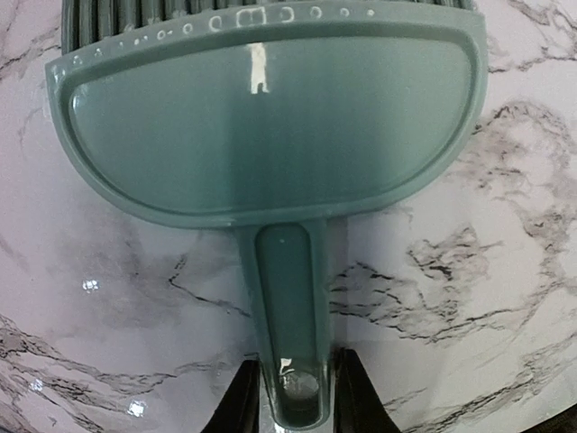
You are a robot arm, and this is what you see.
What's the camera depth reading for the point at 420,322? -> about 9.2 cm
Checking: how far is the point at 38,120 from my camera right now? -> about 7.5 cm
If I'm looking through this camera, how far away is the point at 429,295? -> about 8.9 cm
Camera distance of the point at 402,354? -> about 9.5 cm
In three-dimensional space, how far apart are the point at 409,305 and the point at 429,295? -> about 0.7 cm
